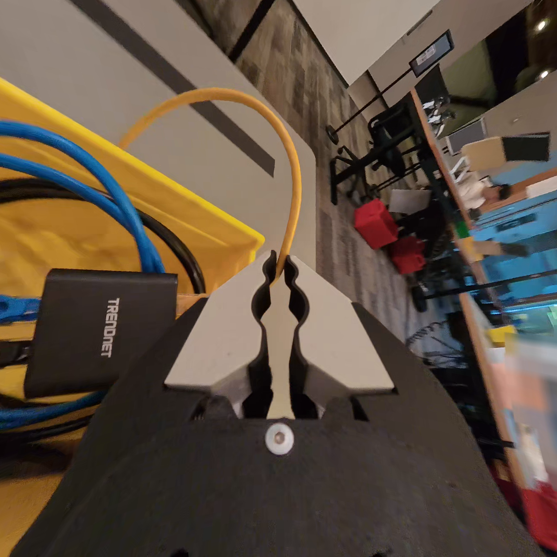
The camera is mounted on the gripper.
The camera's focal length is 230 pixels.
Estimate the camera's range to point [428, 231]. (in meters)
Point [428, 231] is at a depth of 2.829 metres.
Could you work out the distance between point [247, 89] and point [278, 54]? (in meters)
Measured in 3D, the distance from point [247, 89] to point [278, 54] is 2.753 metres.
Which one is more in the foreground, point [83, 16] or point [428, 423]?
Between point [83, 16] and point [428, 423], the lens is nearest to point [428, 423].
